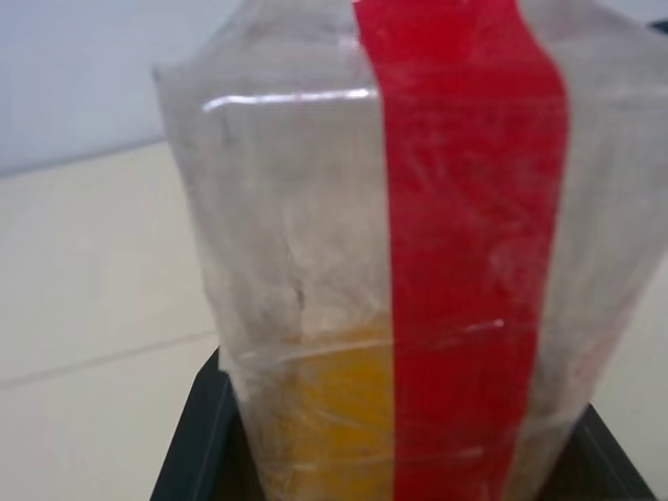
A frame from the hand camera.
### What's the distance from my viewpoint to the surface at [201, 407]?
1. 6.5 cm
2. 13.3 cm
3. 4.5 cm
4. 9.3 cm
1.

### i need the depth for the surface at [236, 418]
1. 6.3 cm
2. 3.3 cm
1.

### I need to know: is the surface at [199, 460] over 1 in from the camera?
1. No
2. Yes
2.

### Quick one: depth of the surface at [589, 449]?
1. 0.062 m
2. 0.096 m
1.

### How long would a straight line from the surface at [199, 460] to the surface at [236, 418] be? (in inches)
0.3 in

